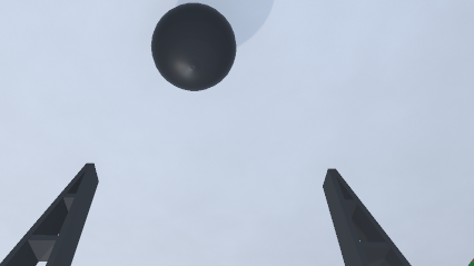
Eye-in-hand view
**Question:** Tell me how much farther the gripper must advance to line up with the ball.
**Answer:** 6.2 centimeters.

**Question:** The spot at pixel <282, 253>, relative to the gripper: left side or right side?
**Answer:** Right.

**Question:** How much distance separates the camera from the spot at pixel <152, 84>?
**Answer:** 22.1 centimeters.

**Question:** am I lined up on the spot at pixel <152, 84> to within 2.2 centimeters
True or false?
**Answer:** False.

**Question:** Give the lateral move that would center the gripper on the ball.
**Answer:** Left: 0.8 centimeters.

